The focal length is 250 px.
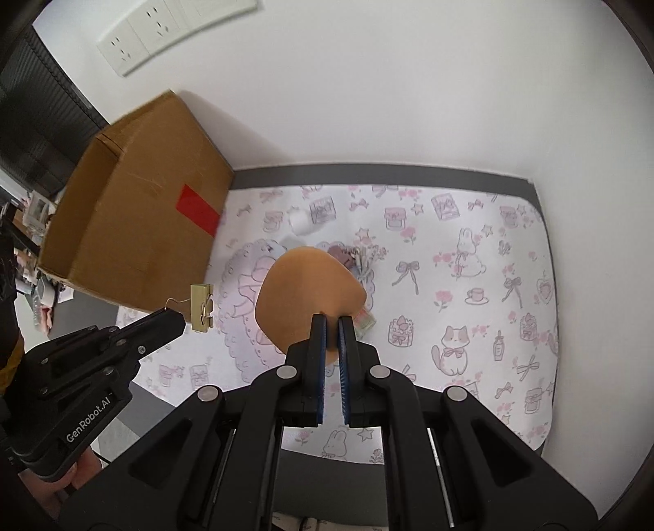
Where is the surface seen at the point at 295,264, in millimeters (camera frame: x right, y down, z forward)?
(-16, 3, 137)

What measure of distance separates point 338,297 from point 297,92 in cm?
29.3

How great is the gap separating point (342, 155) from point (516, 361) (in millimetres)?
414

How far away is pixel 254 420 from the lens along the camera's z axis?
0.188ft

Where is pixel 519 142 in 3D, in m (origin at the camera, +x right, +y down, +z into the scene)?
(0.298, -0.179, 0.271)

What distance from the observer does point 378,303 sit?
317mm

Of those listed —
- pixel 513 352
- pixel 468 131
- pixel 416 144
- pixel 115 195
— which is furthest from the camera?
pixel 416 144

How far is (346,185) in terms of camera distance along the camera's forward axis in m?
0.392

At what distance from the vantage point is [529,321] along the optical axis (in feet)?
0.855

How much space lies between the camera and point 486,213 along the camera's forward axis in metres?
0.328

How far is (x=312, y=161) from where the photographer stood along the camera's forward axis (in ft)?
1.374

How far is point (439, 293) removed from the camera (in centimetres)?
30.5

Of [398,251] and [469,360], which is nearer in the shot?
[469,360]

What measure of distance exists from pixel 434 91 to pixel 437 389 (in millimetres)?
374

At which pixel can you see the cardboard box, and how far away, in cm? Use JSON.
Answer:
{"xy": [134, 221], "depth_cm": 23.5}

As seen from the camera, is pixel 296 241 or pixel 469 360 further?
pixel 296 241

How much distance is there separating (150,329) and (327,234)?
27.8cm

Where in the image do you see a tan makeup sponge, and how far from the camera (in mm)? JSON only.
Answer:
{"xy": [308, 288], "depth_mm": 129}

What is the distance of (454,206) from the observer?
1.126 feet
